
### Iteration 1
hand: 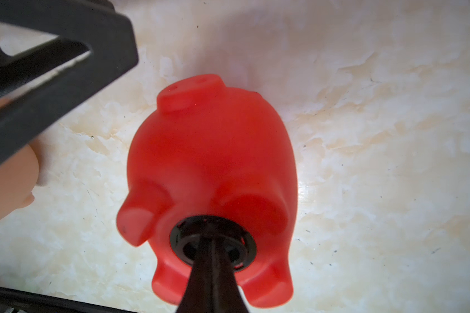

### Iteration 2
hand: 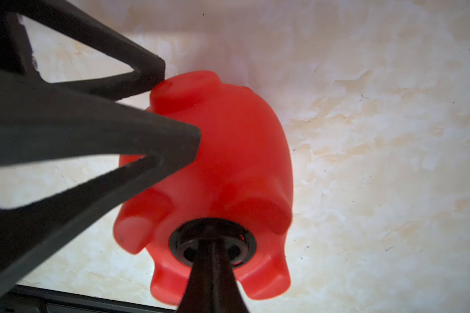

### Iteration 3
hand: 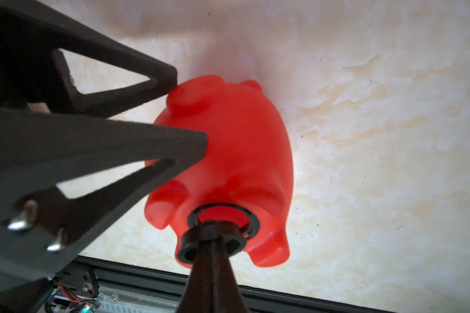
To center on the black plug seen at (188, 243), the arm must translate left.
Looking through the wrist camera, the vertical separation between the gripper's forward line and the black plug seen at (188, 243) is 1 centimetre up.
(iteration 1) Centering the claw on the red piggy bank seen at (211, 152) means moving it 0 centimetres to the left and 5 centimetres up.
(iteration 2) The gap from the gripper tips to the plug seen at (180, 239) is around 2 centimetres.
